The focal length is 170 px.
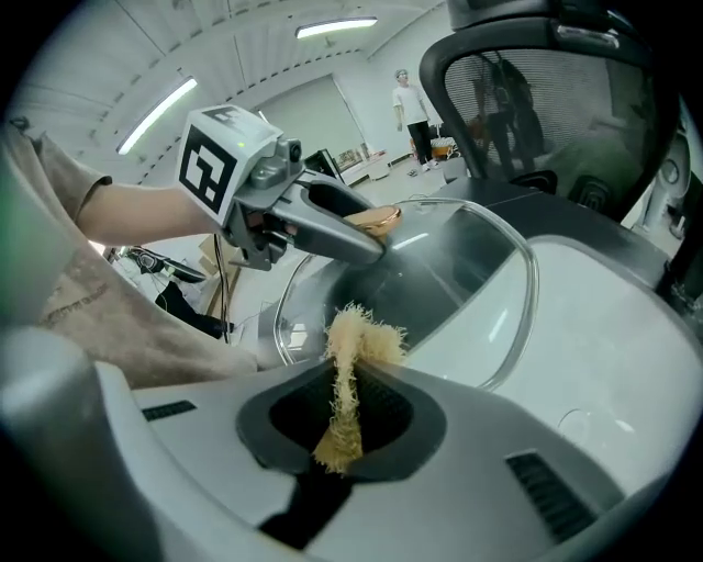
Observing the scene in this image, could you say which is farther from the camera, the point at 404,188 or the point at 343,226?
the point at 404,188

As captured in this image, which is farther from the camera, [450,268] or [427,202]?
[427,202]

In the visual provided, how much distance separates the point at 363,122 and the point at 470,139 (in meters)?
4.077

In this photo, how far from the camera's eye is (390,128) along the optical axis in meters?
3.026

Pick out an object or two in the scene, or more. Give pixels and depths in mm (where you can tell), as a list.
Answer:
- pale fibre scrubber (359, 338): 100 mm
- glass pot lid (467, 270)

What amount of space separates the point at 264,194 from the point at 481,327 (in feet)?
0.652

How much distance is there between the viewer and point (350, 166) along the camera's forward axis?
11.406 feet

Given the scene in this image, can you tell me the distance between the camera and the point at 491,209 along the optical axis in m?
0.187

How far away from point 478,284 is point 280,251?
185 mm

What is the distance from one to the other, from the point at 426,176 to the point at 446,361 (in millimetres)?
2982

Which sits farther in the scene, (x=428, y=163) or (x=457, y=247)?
(x=428, y=163)

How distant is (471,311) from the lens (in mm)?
121

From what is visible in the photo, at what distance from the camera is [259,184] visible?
10.9 centimetres

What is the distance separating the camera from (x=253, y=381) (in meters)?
0.061

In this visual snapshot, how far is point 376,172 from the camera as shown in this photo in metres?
3.093

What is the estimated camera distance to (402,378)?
68 mm

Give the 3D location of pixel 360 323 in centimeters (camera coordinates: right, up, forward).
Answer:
(0.6, -3.0, 10.3)

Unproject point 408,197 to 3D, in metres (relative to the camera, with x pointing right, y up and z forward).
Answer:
(0.762, 1.072, 2.034)
